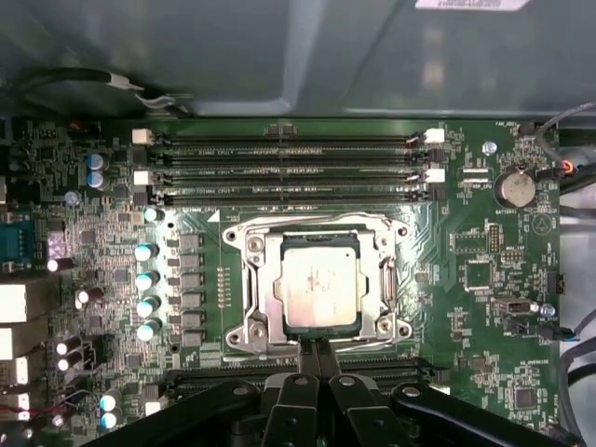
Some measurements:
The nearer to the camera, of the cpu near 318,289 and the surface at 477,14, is the surface at 477,14.
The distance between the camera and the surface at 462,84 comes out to 6 inches.
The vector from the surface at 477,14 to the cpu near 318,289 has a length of 5 inches.
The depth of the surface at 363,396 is 4 inches.
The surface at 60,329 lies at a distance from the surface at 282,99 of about 7 inches.
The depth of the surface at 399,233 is 8 inches.
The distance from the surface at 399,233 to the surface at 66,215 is 7 inches.
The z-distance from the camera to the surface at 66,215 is 8 inches.
